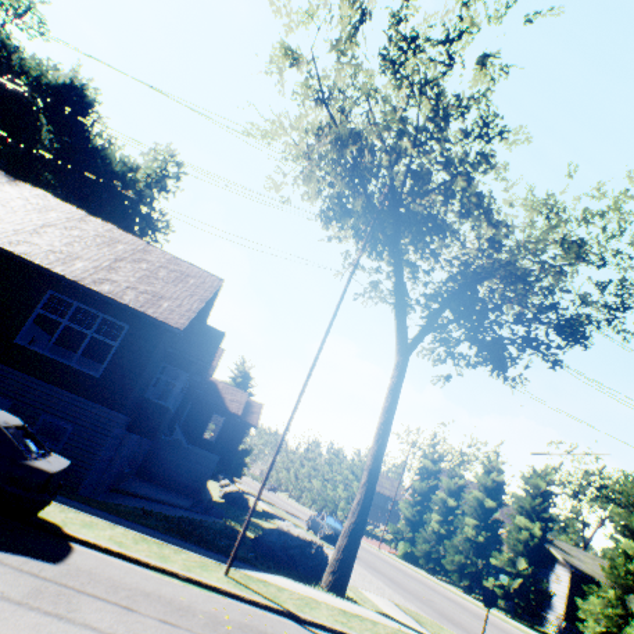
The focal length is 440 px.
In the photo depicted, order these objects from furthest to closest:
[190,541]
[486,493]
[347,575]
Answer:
[486,493], [347,575], [190,541]

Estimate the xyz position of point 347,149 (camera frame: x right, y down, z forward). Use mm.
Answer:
(1384, -7388, 19945)

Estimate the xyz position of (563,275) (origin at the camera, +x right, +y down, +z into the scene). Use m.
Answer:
(11.03, -1.81, 19.42)

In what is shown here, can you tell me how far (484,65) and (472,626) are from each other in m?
21.2

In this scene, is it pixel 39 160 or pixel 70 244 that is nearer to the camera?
pixel 70 244

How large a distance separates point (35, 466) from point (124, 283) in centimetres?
1056

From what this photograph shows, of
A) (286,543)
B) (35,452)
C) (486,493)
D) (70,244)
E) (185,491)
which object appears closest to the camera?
(35,452)

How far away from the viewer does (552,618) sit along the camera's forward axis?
30.0m

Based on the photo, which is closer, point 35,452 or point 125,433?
point 35,452

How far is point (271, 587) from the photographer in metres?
10.6

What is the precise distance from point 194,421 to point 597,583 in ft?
106

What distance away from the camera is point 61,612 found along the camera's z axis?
18.3 ft

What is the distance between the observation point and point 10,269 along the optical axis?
15.7 meters

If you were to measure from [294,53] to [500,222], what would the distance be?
430 inches

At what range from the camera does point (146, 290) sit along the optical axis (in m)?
17.8

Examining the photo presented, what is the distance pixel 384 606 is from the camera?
14.1m

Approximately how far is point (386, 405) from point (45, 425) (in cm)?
3238

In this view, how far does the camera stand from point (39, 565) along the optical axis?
22.3ft

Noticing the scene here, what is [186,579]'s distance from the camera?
29.2 ft

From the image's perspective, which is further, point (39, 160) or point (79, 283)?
point (39, 160)

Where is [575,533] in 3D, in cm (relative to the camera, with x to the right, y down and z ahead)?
(4387, 3691, 7223)

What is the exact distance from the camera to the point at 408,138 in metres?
18.1

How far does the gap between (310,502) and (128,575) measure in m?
73.9
